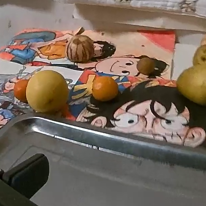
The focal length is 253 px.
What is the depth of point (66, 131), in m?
0.281
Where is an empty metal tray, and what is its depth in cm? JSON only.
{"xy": [127, 142], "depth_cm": 25.9}
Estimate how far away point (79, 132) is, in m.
0.276
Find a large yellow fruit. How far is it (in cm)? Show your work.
Pixel: (47, 91)
Edge pixels: (47, 69), (47, 114)
Size in pixels = 114 - 69 = 45 px
Physical size ≈ 5.6 cm
Depth = focal length · physical size / size in pixels = 253 · 5.6 / 45 = 31.5 cm
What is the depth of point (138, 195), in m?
0.215
